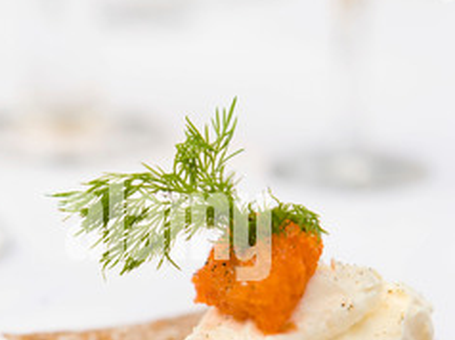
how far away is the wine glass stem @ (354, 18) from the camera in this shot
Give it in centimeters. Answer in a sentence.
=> From the viewpoint of this photo, the wine glass stem @ (354, 18) is 58cm away.
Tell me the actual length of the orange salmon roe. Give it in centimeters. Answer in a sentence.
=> Measured along its longest side, the orange salmon roe is about 3cm.
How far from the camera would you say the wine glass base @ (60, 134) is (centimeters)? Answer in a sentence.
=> The wine glass base @ (60, 134) is at a depth of 60cm.
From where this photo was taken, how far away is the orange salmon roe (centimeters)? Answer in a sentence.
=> From the viewpoint of this photo, the orange salmon roe is 36cm away.
